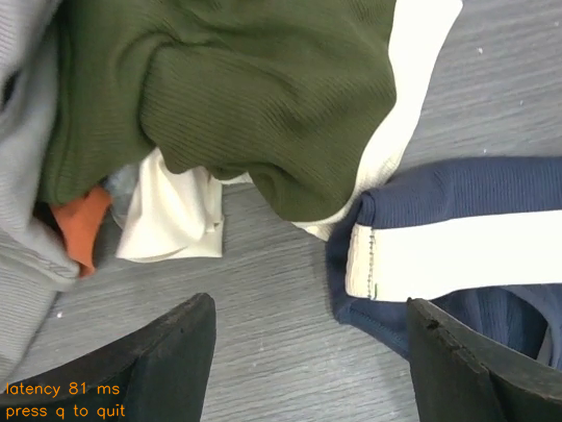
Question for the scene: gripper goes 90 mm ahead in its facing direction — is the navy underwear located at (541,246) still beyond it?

nope

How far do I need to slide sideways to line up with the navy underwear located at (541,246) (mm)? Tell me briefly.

About 115 mm right.

